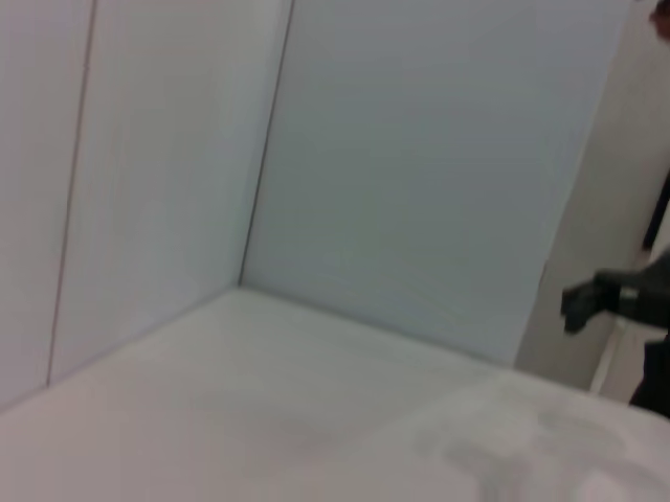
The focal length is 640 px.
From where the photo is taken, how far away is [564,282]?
175.5 centimetres

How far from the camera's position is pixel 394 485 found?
512 mm

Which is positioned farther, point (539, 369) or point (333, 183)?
point (539, 369)

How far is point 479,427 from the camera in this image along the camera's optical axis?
639mm

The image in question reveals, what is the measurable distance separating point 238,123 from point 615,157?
1.256 metres

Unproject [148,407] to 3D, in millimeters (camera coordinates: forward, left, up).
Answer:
(537, 151, -128)

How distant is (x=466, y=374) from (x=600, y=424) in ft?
0.493

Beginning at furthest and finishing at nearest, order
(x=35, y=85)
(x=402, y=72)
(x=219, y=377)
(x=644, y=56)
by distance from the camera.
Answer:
(x=644, y=56) → (x=402, y=72) → (x=219, y=377) → (x=35, y=85)

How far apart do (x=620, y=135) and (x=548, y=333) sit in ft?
1.840

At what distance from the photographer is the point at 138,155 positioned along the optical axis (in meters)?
0.564

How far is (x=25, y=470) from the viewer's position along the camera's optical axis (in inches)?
16.93

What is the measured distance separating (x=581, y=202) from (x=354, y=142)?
108.7 centimetres

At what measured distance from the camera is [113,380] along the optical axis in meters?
0.565

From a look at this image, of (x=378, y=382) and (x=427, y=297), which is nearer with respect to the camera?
(x=378, y=382)

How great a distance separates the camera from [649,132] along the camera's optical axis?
165.3 centimetres

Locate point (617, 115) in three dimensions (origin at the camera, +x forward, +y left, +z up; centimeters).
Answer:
(165.1, -74.0, 35.8)

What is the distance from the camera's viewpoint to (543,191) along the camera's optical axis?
77.9 centimetres

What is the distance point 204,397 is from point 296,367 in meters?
0.128

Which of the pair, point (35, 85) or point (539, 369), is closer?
point (35, 85)

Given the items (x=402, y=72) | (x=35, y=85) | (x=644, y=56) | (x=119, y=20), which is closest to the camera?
(x=35, y=85)

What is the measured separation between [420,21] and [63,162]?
0.474 meters

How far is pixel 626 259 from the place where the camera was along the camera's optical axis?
5.670 ft

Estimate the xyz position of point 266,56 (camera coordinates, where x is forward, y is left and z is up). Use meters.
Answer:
(0.771, 0.074, 0.238)
